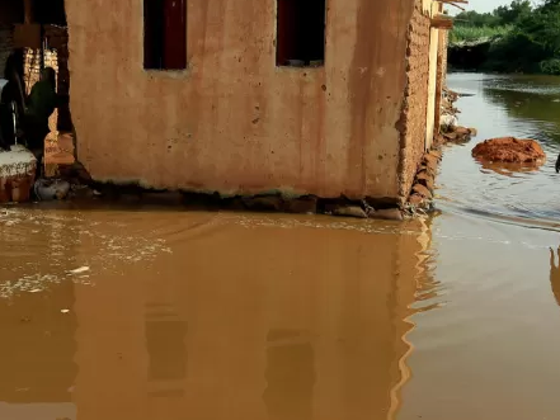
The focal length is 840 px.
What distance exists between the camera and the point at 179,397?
4.56 metres

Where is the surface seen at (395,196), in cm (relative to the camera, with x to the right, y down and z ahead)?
(125, -14, 929)

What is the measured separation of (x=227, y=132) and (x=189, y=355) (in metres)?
4.73

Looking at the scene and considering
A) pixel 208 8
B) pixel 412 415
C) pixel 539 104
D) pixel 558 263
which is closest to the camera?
pixel 412 415

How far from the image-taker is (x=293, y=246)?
8014mm

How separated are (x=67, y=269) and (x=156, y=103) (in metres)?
3.27

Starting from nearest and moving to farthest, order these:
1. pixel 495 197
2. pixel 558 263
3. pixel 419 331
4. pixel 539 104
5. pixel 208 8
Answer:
pixel 419 331 → pixel 558 263 → pixel 208 8 → pixel 495 197 → pixel 539 104

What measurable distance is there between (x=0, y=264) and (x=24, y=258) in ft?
0.88

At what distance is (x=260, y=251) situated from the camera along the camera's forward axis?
7782mm

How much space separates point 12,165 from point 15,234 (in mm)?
1863

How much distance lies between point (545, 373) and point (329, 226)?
4.07 m

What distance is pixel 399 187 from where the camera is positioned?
365 inches

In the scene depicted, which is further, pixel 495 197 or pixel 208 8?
pixel 495 197

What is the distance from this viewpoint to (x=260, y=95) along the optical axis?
30.9 feet

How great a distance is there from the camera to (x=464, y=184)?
479 inches

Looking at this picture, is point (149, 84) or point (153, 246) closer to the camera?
point (153, 246)

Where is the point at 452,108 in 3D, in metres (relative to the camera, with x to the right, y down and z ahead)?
(4.53, -2.67, 22.88)

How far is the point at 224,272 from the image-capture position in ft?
23.2

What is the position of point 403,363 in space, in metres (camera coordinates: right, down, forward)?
(0.75, 0.94, 5.17)

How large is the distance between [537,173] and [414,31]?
17.2ft

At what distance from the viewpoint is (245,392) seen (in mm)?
4663

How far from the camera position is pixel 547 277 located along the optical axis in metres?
7.24
